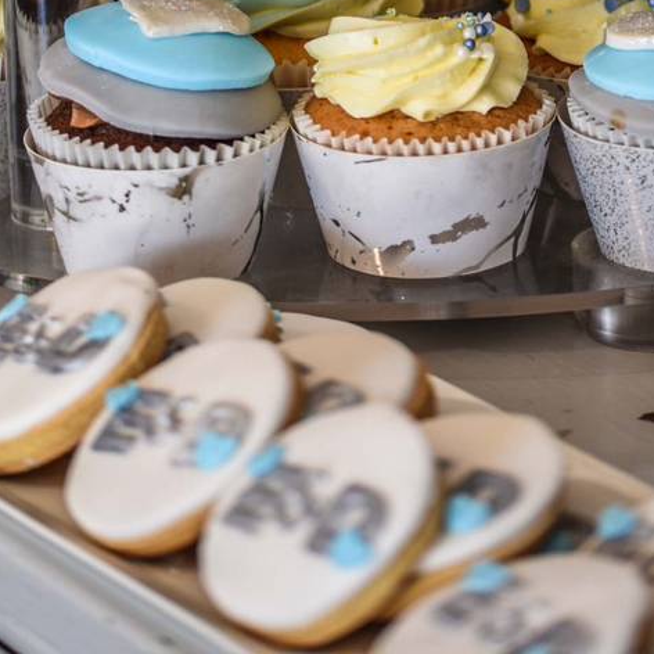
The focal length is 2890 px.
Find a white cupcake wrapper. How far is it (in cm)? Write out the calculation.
Location: (417, 144)
Edges: (298, 133), (550, 119)
Apparent size = √((550 - 298)² + (133 - 119)²) = 252 px
Physical size ≈ 7.4 cm
Depth = focal length × physical size / apparent size = 2890 × 7.4 / 252 = 84.9 cm
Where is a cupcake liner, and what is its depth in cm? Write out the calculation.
Location: (427, 202)
Edges: (316, 211), (535, 194)
Apparent size = √((535 - 316)² + (211 - 194)²) = 220 px
Physical size ≈ 6.5 cm
Depth = focal length × physical size / apparent size = 2890 × 6.5 / 220 = 85.4 cm
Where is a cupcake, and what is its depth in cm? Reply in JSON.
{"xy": [158, 136], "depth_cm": 84.2}
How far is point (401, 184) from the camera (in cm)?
84.3
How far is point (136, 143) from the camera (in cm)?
83.9
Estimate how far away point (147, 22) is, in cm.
83.8
